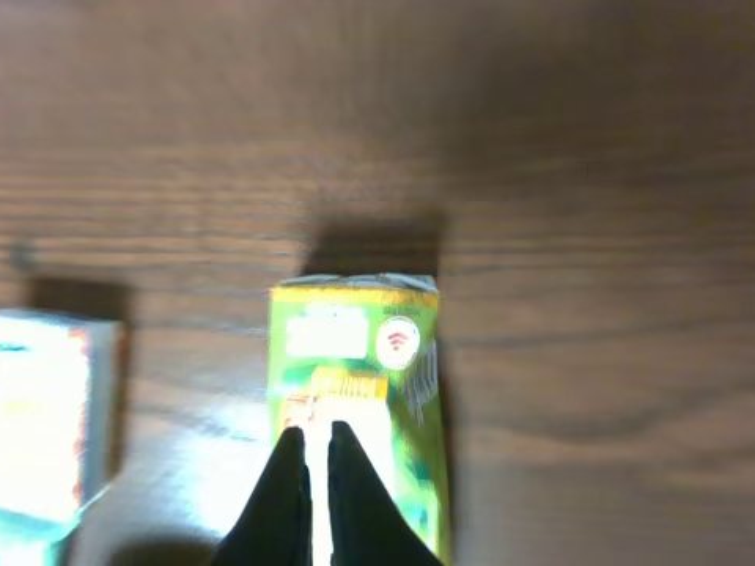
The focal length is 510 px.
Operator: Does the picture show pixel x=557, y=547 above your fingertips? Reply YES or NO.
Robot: NO.
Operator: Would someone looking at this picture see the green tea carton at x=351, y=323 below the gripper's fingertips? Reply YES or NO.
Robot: NO.
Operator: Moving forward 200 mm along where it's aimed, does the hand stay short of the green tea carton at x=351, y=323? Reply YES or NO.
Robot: NO.
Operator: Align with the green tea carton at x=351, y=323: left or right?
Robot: Right.
